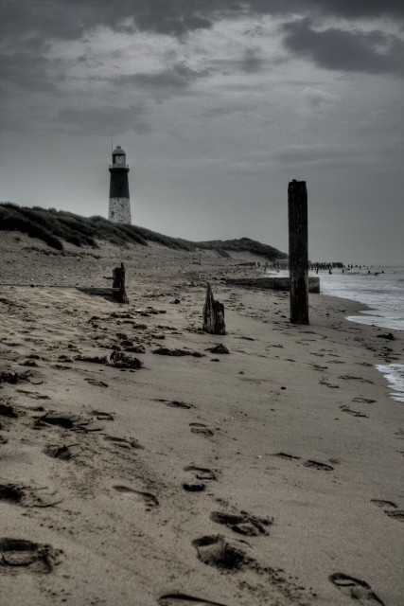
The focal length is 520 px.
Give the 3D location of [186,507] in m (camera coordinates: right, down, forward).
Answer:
(-0.06, 0.84, 2.17)

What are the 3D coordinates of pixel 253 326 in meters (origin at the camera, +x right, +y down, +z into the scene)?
(0.81, 0.37, 8.33)

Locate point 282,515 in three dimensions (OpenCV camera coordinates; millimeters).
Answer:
(336, 888, 2193)

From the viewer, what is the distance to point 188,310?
30.6ft

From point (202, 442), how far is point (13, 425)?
1.02 m

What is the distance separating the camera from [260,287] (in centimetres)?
1591

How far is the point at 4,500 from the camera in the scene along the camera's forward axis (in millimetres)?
2006

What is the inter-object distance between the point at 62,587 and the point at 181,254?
33485mm

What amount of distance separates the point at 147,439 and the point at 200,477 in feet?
1.59

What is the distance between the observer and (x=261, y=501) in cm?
231

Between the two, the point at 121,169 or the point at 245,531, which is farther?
the point at 121,169

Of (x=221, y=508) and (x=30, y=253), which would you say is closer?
(x=221, y=508)

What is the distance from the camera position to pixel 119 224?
35000mm

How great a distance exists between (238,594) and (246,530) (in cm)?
40

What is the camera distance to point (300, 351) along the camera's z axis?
6539 mm

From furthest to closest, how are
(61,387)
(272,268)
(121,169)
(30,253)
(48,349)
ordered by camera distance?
(121,169), (272,268), (30,253), (48,349), (61,387)

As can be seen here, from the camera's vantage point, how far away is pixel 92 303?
8.09m

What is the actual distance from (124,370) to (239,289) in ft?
35.7

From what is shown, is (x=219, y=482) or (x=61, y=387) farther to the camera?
(x=61, y=387)

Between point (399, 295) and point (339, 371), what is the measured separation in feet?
41.0

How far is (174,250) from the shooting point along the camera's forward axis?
36.1 metres

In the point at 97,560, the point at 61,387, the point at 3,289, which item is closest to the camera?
the point at 97,560

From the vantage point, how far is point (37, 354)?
4.43 meters
